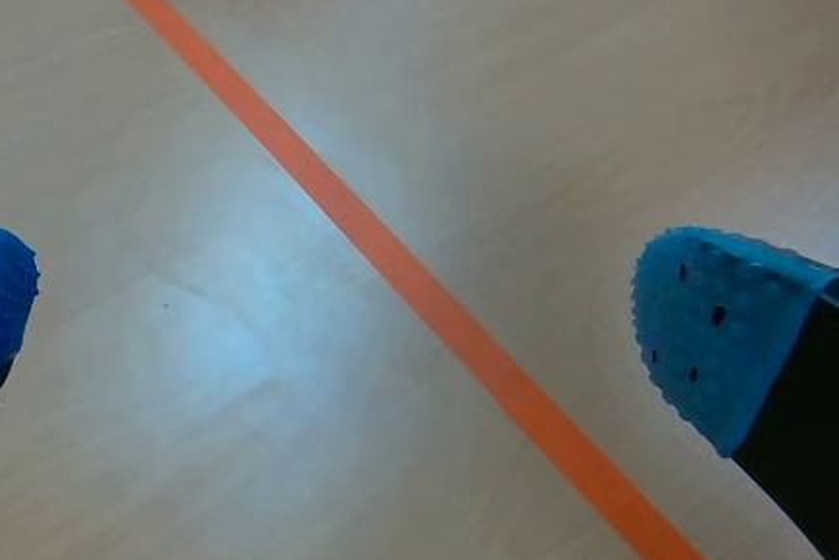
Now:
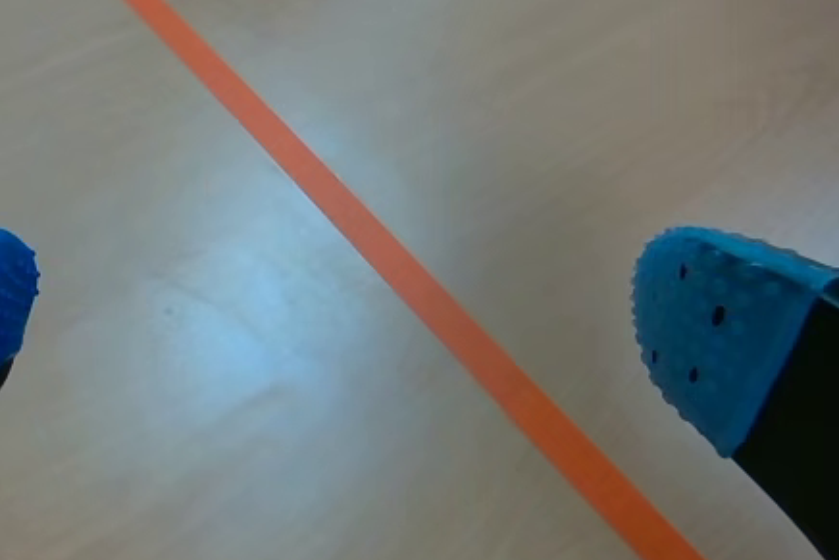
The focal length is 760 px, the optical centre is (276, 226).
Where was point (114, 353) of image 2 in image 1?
[111, 347]
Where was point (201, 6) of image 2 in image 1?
[199, 1]
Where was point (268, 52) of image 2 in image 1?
[266, 48]
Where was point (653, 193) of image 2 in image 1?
[650, 189]
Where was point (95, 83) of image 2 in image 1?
[92, 78]
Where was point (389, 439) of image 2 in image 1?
[386, 434]
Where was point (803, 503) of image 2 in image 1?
on the gripper
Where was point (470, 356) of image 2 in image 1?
[467, 352]
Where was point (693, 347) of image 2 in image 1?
on the gripper
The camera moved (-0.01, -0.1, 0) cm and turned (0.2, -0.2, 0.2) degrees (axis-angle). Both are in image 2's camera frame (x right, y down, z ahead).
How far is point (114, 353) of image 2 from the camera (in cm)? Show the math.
Match in image 1: (111, 347)
Lens distortion: small
Without the rotation = (111, 347) rotated by (-0.2, 0.2, -0.2) degrees = (114, 350)
Parallax in y = 350 - 353 = -3 px, too small to triangulate
Estimated depth ~ 31.8 cm
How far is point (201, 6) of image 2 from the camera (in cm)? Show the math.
Match in image 1: (199, 1)
Lens distortion: small
Without the rotation = (199, 1) rotated by (-0.2, 0.2, -0.2) degrees = (201, 4)
Parallax in y = 4 - 6 = -2 px, too small to triangulate
Estimated depth ~ 44.1 cm
